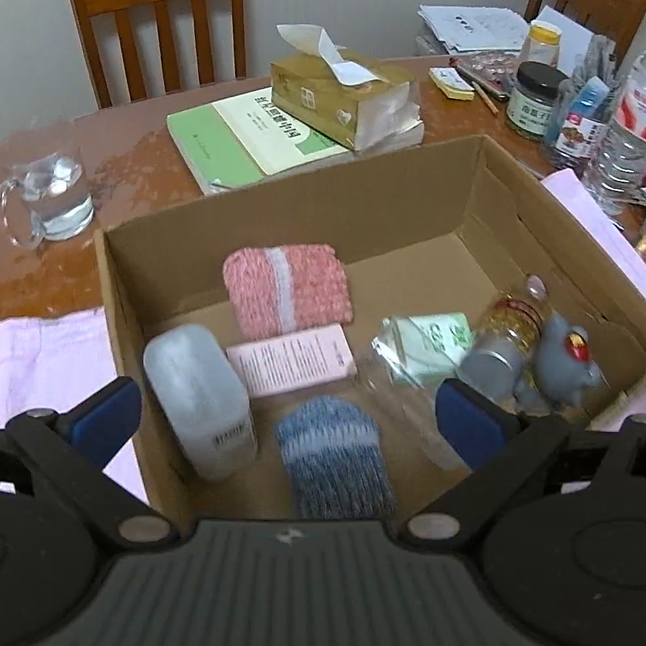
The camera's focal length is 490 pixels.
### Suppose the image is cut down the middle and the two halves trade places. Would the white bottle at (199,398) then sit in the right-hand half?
yes

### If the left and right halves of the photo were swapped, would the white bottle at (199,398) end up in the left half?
no

